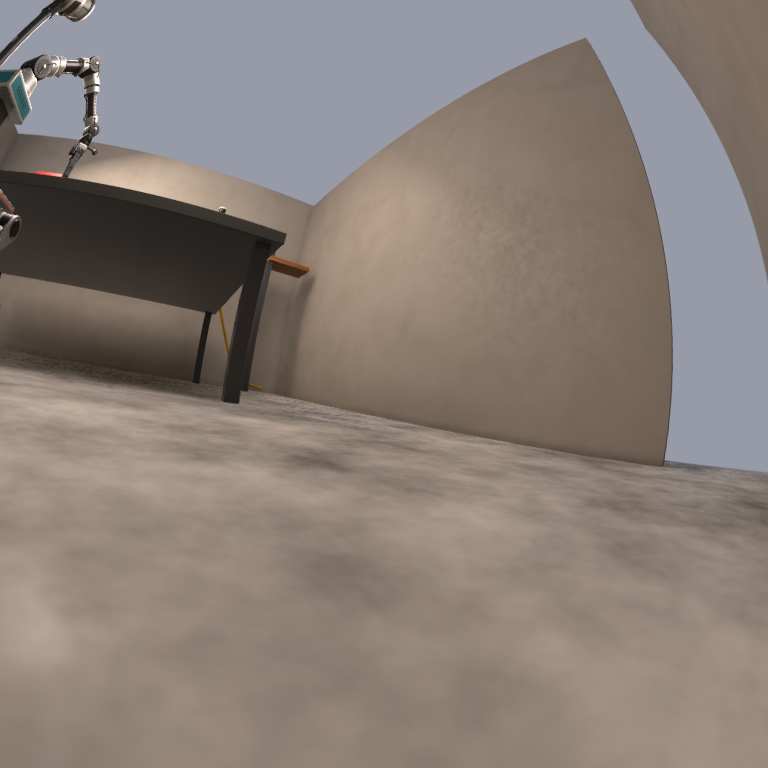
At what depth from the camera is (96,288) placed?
217.9cm

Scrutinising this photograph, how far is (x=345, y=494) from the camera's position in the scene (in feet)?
1.09

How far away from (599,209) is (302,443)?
4.910 feet

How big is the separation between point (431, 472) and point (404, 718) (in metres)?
0.46

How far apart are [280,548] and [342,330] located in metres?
2.59

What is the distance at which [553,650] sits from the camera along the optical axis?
3.93 inches

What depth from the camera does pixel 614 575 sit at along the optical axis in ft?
0.54

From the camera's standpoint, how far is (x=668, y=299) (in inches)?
33.74

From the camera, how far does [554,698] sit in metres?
0.07

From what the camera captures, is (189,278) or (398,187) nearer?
(189,278)

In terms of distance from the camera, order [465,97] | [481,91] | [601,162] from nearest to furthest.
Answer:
[601,162], [481,91], [465,97]

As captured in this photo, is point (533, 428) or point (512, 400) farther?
point (512, 400)

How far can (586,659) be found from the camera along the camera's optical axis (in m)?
0.09

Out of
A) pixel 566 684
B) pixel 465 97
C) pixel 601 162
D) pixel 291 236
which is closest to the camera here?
pixel 566 684

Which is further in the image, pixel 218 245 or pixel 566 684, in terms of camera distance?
pixel 218 245

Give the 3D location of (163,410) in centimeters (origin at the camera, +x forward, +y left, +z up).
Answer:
(67.1, 53.5, -6.4)

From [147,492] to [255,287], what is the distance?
1.27 meters

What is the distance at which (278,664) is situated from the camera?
85 millimetres

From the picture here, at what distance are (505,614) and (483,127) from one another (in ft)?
8.20

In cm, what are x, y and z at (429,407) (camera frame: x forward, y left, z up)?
(178.4, -24.9, -12.9)

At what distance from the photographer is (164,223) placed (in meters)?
1.11

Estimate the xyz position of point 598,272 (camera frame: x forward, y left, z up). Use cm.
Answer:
(110.0, -88.5, 46.0)

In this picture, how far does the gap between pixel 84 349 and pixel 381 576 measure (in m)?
3.92
